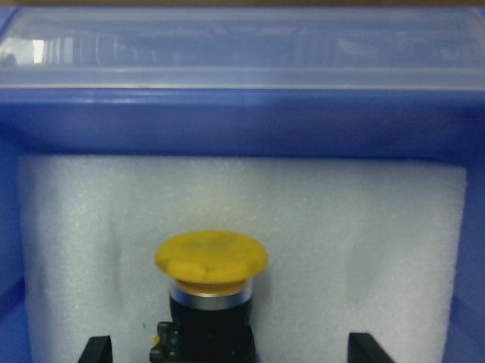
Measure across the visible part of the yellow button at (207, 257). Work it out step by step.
Real span ≈ 3.7 cm
Edges: (156, 257), (267, 257)
Apparent span = 267 − 156 = 111 px
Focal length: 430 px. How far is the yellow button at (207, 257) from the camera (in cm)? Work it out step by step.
Depth = focal length × real span / apparent span = 430 × 3.7 / 111 = 14.3 cm
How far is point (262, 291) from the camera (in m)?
0.171
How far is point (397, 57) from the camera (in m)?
0.124
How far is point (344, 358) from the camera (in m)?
0.173
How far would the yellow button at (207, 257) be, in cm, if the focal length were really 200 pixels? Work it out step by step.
Depth = focal length × real span / apparent span = 200 × 3.7 / 111 = 6.7 cm
